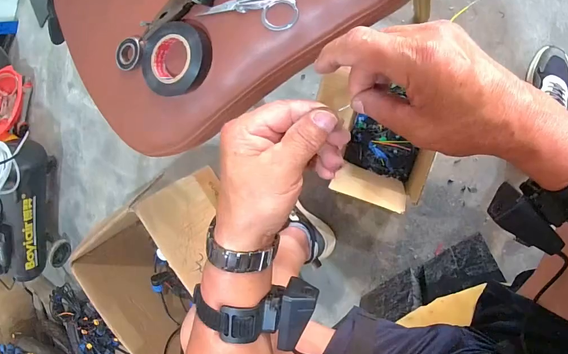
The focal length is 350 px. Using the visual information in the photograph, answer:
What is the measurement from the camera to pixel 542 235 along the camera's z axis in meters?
0.205

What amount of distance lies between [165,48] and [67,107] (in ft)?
2.926

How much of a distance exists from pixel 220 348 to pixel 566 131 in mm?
318

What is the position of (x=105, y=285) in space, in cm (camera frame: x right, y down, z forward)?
(-46.4, 25.2, 76.8)

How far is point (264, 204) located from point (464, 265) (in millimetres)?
544

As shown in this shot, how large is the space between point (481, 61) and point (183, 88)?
0.767ft

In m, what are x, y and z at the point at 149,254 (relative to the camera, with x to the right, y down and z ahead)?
(-0.366, 0.193, 0.868)

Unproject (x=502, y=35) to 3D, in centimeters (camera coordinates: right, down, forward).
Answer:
(42.9, -31.3, 57.3)

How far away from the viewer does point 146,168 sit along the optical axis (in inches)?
35.70

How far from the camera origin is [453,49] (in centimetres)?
16.9

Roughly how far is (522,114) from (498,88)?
0.022 metres

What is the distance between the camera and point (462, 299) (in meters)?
0.466

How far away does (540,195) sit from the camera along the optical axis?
0.644 feet

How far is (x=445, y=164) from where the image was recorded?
68.5 centimetres

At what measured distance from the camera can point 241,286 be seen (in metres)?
0.265

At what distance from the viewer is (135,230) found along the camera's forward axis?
88.5cm

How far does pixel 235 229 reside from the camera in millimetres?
251
